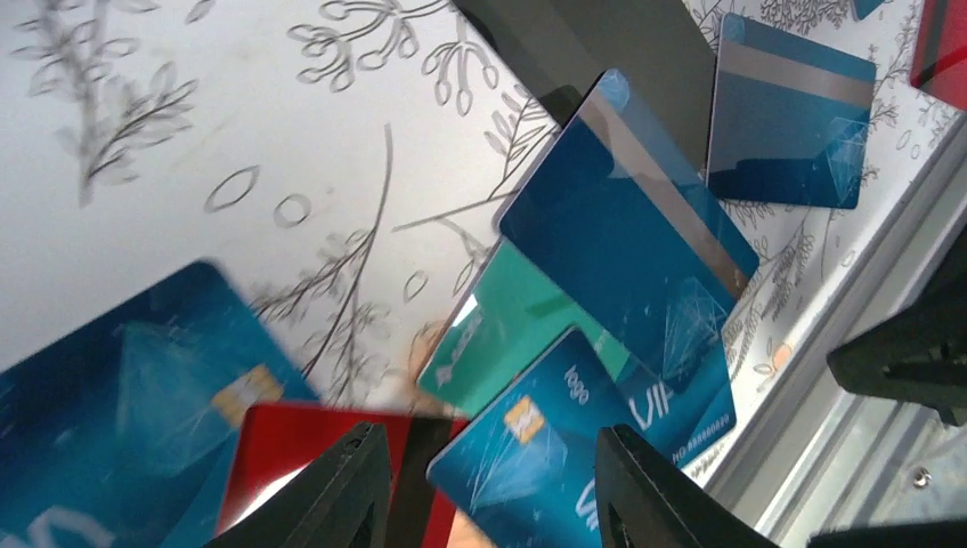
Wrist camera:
If you average the pixel positions of the teal VIP card at pixel 518,311 and the red card at pixel 290,430, is the result to the right or left of the teal VIP card at pixel 518,311?
=> left
Sorting objects by depth in ascending order, with depth measured from the camera, which comes first, the blue card at pixel 794,86 or the red card at pixel 290,430?
=> the red card
Sweeping upward from the bottom border of the picture, would the teal VIP card at pixel 518,311 be reached before the blue card at pixel 794,86?
=> yes
Which would a lidar pulse from the camera bounce back from sooner: the red card at pixel 290,430 or the blue card at pixel 794,86?
=> the red card
In a 180-degree rotated copy of this photo, is the gripper to the right of the red card at pixel 290,430?
=> no
To widen the gap between the teal VIP card at pixel 518,311 and the blue card at pixel 794,86 by moving only the teal VIP card at pixel 518,311, should it be shoved right or left in the image?
=> left
